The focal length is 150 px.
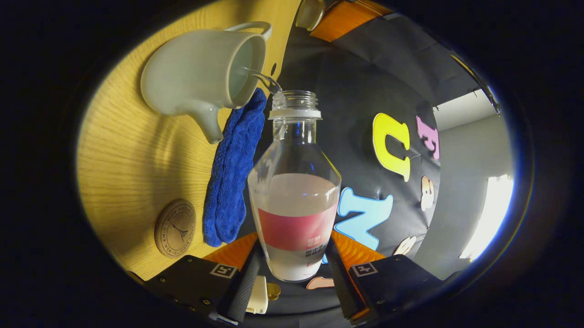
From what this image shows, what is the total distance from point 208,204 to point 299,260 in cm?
16.8

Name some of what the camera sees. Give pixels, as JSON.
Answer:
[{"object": "round cork coaster", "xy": [175, 228]}, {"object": "pale teapot", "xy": [200, 72]}, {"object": "uncapped water bottle", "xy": [294, 191]}, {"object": "teapot lid", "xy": [310, 13]}]

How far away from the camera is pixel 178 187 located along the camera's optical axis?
0.118m

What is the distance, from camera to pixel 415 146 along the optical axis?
1.996 ft

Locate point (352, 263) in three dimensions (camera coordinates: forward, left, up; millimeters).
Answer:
(70, -39, -70)

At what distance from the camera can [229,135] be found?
210mm

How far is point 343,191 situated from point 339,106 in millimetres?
390

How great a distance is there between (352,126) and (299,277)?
1.893ft

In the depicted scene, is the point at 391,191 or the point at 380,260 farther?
the point at 391,191

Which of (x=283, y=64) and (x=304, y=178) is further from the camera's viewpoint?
(x=283, y=64)

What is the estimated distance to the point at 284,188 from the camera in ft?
0.229

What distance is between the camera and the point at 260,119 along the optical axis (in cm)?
31.0

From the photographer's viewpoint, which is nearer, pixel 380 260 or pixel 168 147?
pixel 380 260

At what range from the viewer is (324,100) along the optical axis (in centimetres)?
52.6

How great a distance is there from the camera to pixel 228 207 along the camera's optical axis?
8.96 inches

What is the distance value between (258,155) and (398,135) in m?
0.644

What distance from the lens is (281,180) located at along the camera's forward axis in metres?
0.072

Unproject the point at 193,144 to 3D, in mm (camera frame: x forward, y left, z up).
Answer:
(136, 113, 31)
